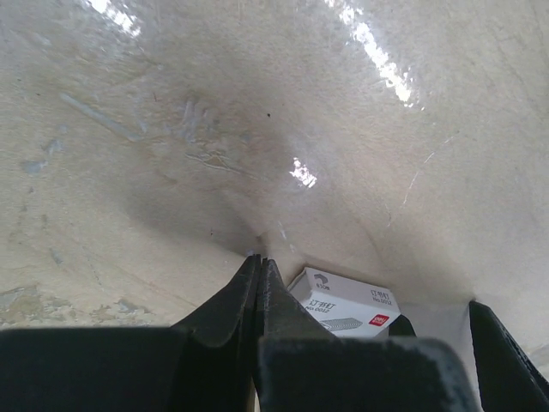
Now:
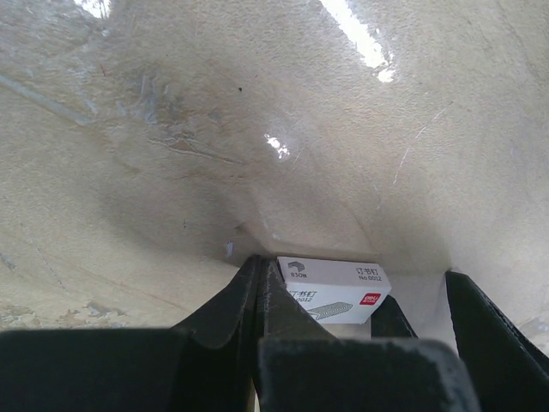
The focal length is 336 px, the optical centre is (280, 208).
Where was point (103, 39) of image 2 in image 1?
[158, 71]
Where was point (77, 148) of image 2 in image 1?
[126, 161]
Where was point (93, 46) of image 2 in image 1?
[149, 77]
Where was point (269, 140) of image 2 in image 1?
[292, 159]
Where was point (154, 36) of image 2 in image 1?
[200, 70]
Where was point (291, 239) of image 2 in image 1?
[306, 250]
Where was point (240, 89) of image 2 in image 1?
[269, 115]
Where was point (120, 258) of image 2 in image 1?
[152, 260]
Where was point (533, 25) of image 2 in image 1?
[531, 67]
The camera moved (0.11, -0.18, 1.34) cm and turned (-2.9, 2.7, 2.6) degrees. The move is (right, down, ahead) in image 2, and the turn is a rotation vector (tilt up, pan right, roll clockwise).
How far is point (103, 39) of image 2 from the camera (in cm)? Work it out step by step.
In image 1: (158, 71)
Lens distortion: small
Corrected for the turn = (158, 71) rotated by (2.9, -2.7, -2.6) degrees = (130, 54)
Disparity in x = 130 - 103 = 27 px
Pixels from centre = 130 - 280 = -150 px
Depth = (focal length × move right - pixels from centre × move ahead) / disparity = (336 × 0.11 - (-150) × 1.34) / 27 = (36.96 - (-201)) / 27 = 237.96 / 27 = 8.8 cm
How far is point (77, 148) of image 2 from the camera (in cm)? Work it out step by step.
In image 1: (126, 161)
Lens distortion: small
Corrected for the turn = (126, 161) rotated by (2.9, -2.7, -2.6) degrees = (103, 150)
Disparity in x = 103 - 77 = 26 px
Pixels from centre = 103 - 280 = -177 px
Depth = (focal length × move right - pixels from centre × move ahead) / disparity = (336 × 0.11 - (-177) × 1.34) / 26 = (36.96 - (-237.18)) / 26 = 274.14 / 26 = 10.5 cm
